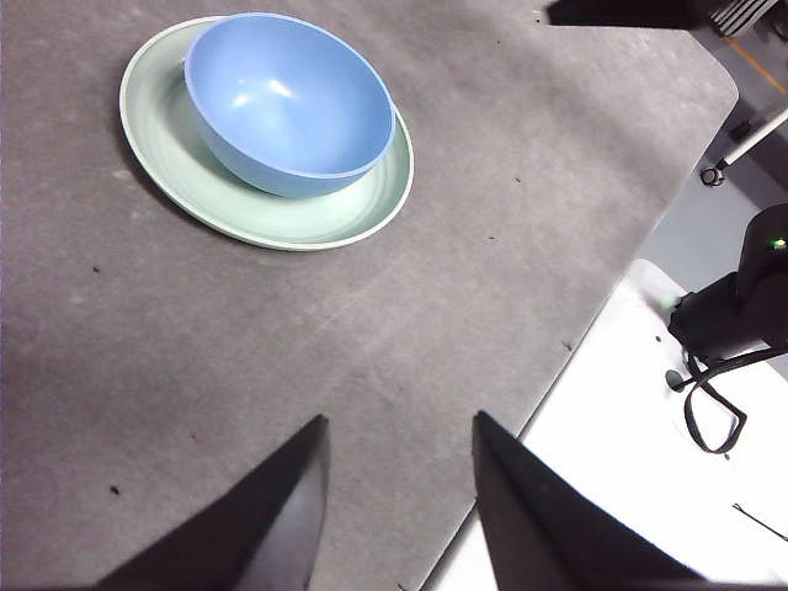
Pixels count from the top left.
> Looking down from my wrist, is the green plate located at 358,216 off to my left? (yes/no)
yes
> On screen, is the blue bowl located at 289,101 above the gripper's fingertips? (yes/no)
yes
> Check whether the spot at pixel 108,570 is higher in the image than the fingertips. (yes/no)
no
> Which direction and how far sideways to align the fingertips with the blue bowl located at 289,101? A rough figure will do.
left 3 inches
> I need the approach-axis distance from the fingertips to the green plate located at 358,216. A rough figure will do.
around 12 inches
